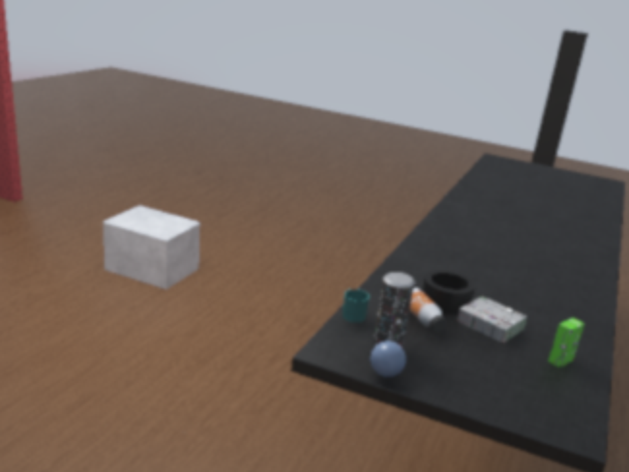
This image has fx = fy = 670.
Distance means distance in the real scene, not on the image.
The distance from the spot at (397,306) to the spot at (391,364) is 0.11 m.
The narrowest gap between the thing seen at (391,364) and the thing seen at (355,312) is 0.14 m.
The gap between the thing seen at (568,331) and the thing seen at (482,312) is 0.09 m.
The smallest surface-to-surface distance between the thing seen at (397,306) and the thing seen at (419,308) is 0.07 m.
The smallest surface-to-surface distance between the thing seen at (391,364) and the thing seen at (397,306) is 0.03 m.
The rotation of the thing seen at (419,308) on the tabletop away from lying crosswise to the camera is 69°.
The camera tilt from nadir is 67°.
